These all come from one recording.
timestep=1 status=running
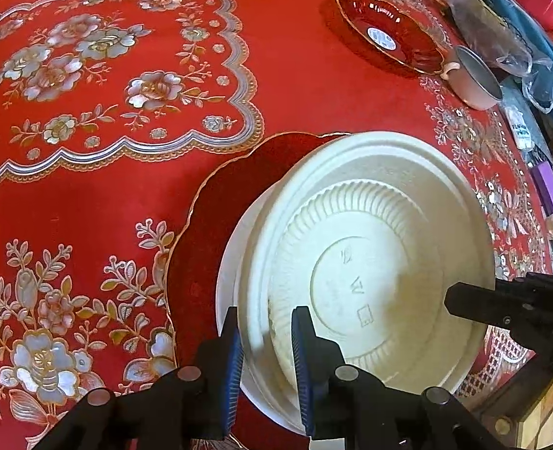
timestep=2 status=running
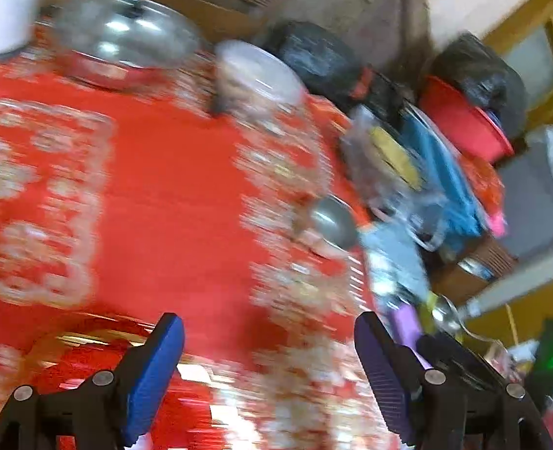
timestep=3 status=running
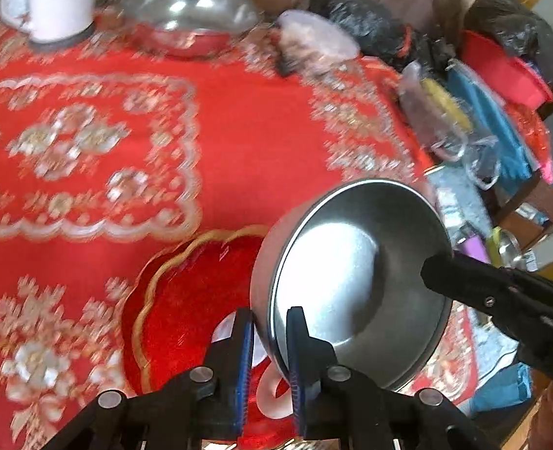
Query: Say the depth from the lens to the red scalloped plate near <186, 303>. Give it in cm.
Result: 19.2cm
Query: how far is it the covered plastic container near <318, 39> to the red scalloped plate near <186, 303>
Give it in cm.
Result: 52.3cm
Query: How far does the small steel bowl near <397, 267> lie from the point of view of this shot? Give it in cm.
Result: 15.0cm
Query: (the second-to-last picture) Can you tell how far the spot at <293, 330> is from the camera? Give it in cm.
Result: 38.3cm
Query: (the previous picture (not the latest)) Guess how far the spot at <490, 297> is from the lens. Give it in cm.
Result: 184.7cm
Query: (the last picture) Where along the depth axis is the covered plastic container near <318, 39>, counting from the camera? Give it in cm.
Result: 49.1cm
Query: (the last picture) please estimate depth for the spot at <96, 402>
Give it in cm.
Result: 5.9cm
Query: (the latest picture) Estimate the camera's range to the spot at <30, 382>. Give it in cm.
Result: 18.4cm
